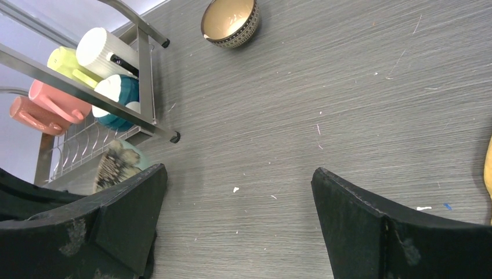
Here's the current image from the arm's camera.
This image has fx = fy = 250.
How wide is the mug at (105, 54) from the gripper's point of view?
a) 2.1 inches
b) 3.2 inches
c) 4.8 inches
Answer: b)
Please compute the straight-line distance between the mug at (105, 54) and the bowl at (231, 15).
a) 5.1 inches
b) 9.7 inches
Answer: b)
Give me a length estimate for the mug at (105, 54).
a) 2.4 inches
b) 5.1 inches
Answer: b)
